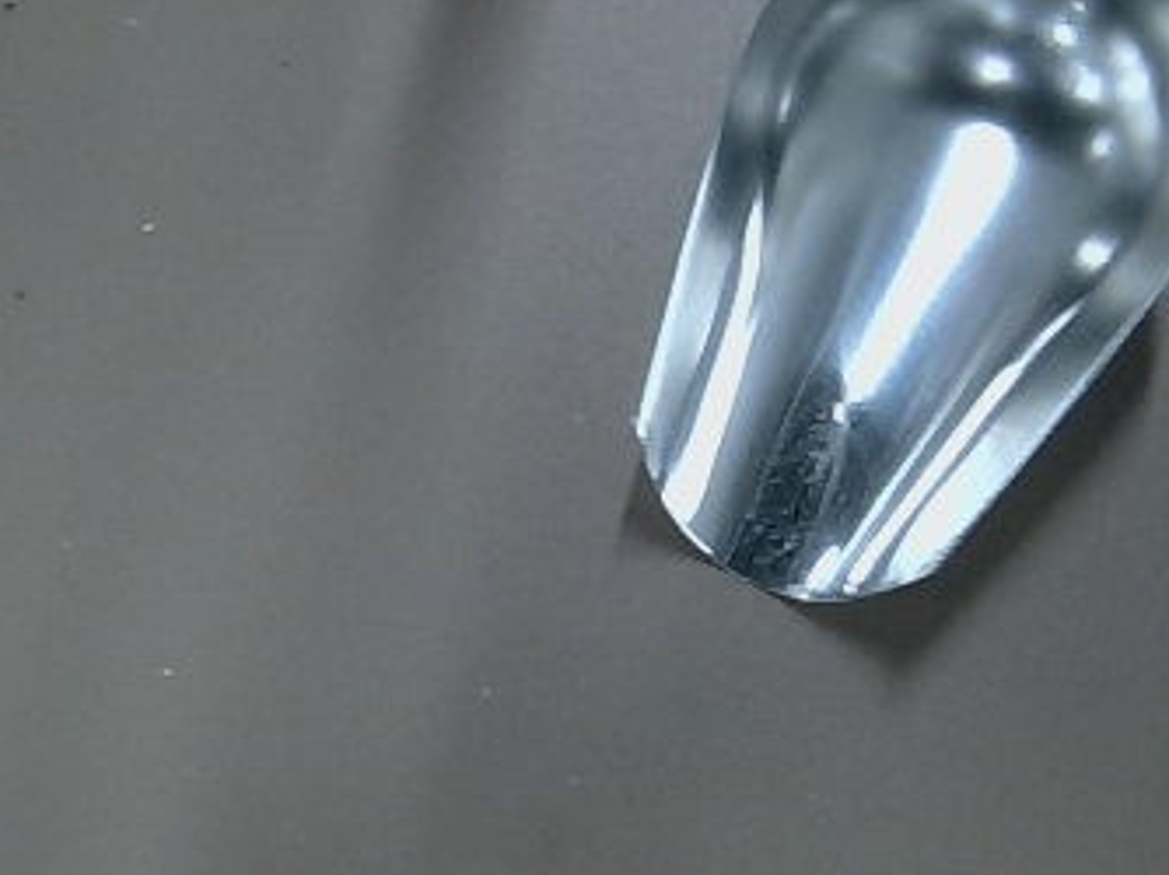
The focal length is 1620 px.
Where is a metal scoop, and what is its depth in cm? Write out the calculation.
Pixel: (967, 166)
Edge pixels: (746, 56), (1139, 318)
Size in the image = √((1139 - 746)² + (318 - 56)²) = 472 px
Actual size ≈ 9.4 cm
Distance = focal length × actual size / size in the image = 1620 × 9.4 / 472 = 32.3 cm
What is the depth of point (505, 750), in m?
0.34
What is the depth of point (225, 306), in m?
0.37
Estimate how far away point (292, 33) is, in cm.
37.7
